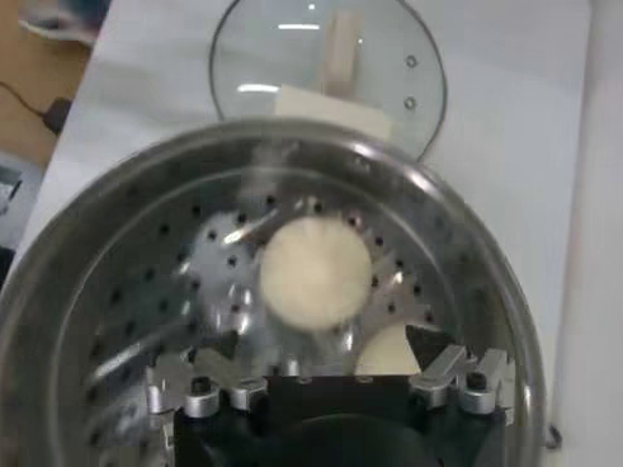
**I need to know which is nearer the camera, the spot at (593, 405) or the spot at (237, 270).**
The spot at (237, 270).

**i need the depth for the spot at (367, 307)
Answer in inches. Round it.**
12 inches.

**What depth would a depth sensor at the camera report for the spot at (534, 119), in inches? Round it.**
20 inches.

**Estimate the camera's range to the spot at (37, 52). Answer in inches. Round it.**
47 inches.

**Let me know the depth of the spot at (127, 52). Answer in inches. Round it.**
19 inches.

**So how far away from us is the spot at (95, 211) in this picture, in inches? Round it.**
9 inches.

**how far between the spot at (37, 52) and the spot at (127, 52)
Answer in inches. Round it.**
38 inches.

